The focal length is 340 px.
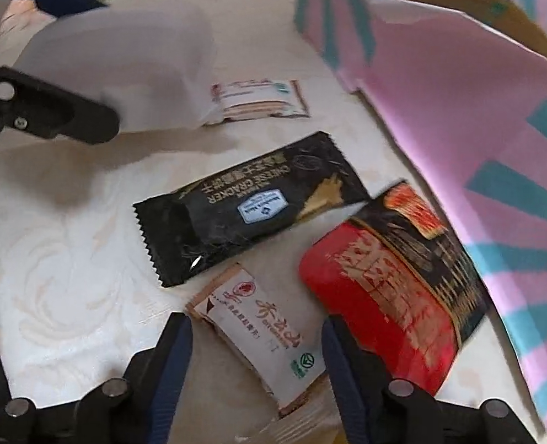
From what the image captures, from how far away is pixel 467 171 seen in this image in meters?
0.124

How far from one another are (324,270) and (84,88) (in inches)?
4.26

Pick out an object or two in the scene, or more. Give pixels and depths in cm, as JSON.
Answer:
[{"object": "red-and-black snack bag", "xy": [396, 296], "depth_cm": 11.4}, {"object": "pink-and-teal cardboard box", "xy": [529, 148], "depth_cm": 9.0}, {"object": "small white sachet", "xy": [258, 329], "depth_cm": 11.8}, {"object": "black cheese cracker pack", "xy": [248, 209], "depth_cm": 12.9}]

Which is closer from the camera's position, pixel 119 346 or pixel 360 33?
pixel 119 346

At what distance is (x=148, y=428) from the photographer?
6.0cm

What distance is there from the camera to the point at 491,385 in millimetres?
117

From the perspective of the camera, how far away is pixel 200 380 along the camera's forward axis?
0.356ft

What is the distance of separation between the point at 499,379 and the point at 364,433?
103 mm

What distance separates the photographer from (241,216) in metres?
0.128

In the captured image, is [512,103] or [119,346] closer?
[512,103]

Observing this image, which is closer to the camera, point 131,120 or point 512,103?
point 512,103

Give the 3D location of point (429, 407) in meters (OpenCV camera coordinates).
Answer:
(0.037, 0.042, 0.064)

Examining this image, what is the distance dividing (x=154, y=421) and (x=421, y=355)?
0.088 m

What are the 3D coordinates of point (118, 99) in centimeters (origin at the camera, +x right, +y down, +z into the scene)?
(-5.3, -4.3, 10.3)

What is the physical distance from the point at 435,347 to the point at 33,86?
0.522 ft

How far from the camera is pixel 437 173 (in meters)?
0.140

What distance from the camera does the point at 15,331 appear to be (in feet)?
0.342

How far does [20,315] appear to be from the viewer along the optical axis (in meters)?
0.107
